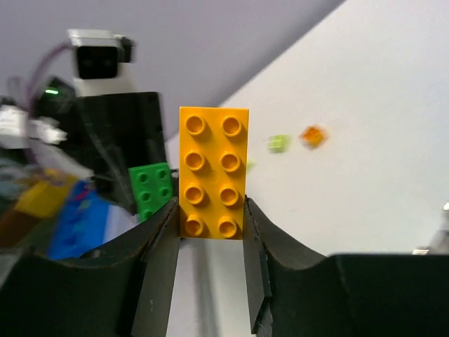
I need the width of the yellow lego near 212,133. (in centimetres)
3.1
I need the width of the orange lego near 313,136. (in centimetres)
3.7
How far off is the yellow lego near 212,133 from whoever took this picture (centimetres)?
12.6
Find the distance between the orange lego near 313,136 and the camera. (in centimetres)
50.7
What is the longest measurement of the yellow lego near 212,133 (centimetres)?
6.2
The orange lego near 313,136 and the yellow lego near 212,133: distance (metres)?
0.420
